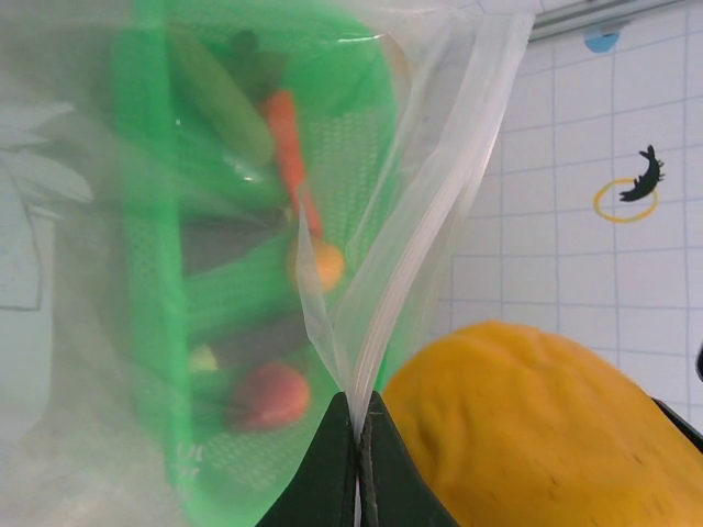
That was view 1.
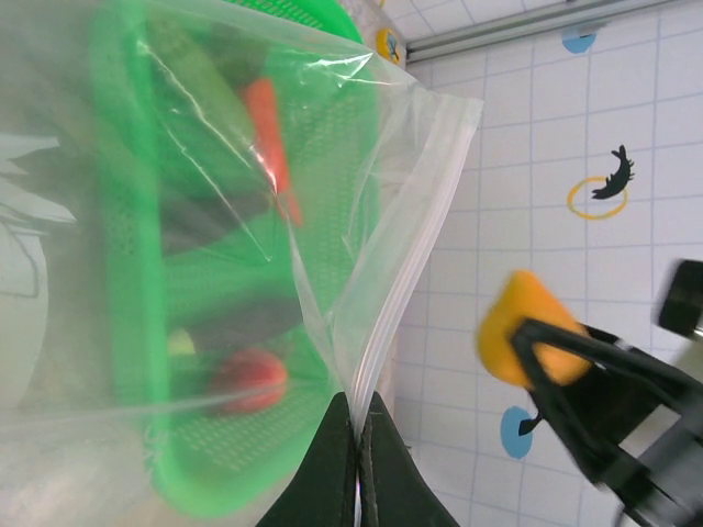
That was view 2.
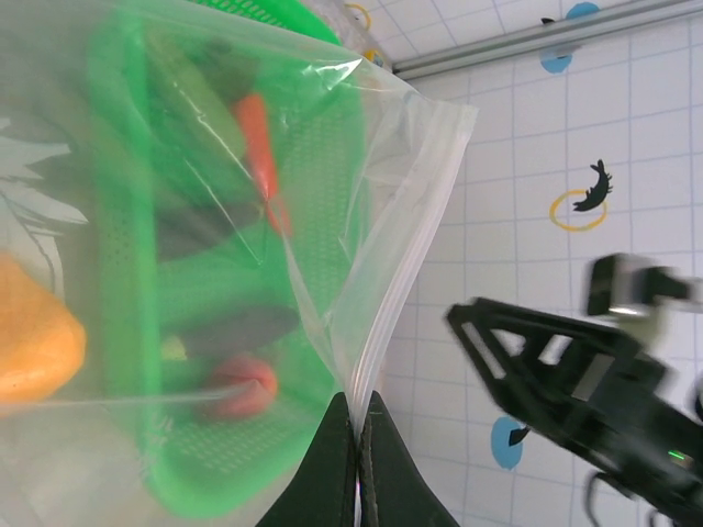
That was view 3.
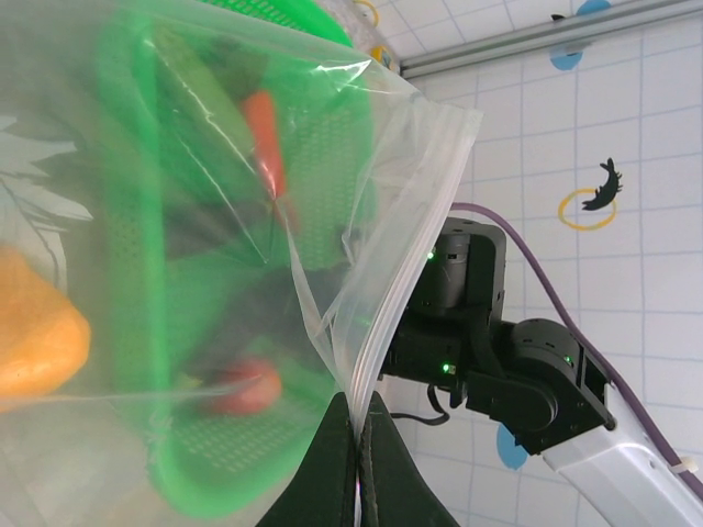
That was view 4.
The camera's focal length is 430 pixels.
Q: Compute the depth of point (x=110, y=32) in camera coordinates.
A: 306 mm
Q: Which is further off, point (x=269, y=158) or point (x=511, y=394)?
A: Point (x=269, y=158)
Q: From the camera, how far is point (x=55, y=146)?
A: 293 mm
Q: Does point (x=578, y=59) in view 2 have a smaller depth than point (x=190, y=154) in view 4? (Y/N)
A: N
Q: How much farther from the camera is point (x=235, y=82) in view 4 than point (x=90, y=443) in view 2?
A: 81 mm
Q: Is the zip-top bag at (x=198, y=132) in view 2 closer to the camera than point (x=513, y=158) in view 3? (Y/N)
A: Y
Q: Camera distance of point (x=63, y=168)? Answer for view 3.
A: 290 mm
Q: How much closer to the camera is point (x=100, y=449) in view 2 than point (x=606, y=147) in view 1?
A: 354 mm
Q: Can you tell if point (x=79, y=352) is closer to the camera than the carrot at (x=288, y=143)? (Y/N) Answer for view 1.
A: Y
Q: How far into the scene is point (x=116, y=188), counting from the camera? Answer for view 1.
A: 282 mm
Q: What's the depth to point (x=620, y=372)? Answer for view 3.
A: 219 mm
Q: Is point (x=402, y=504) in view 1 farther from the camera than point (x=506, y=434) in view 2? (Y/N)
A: N
